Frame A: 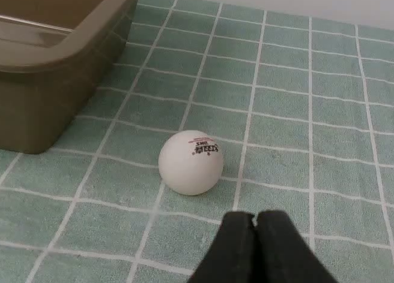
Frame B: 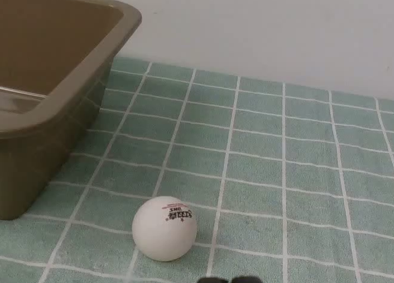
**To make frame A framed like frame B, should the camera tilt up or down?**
up

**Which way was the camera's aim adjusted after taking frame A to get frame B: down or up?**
up

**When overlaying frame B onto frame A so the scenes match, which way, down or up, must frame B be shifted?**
up

